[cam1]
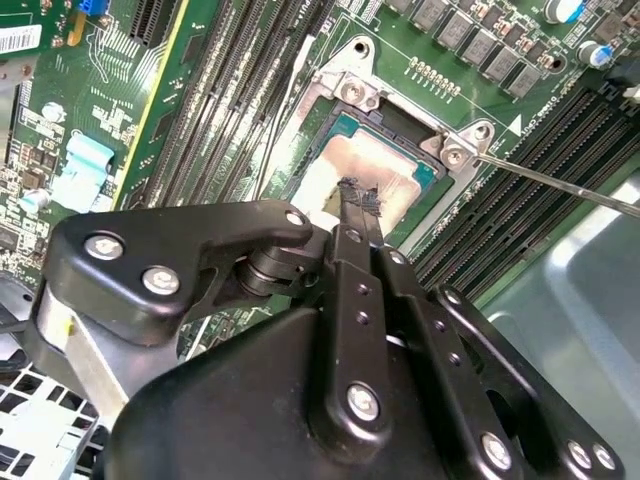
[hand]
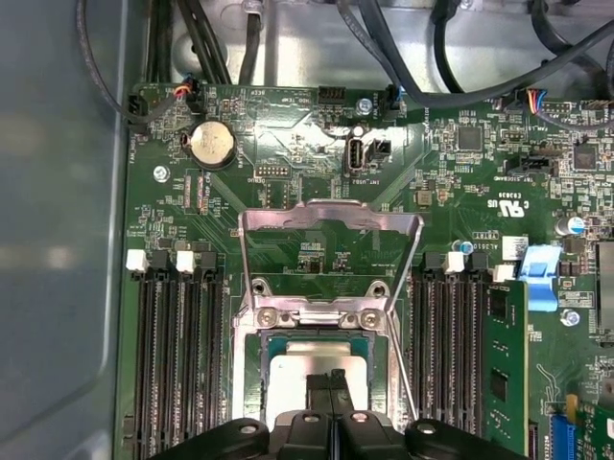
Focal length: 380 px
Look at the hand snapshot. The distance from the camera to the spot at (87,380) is 5.9 inches.
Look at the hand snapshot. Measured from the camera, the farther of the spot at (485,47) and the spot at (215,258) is the spot at (485,47).
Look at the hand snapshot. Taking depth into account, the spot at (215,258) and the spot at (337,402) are 2.9 inches apart.
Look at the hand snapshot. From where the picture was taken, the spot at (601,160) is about 7.3 inches away.
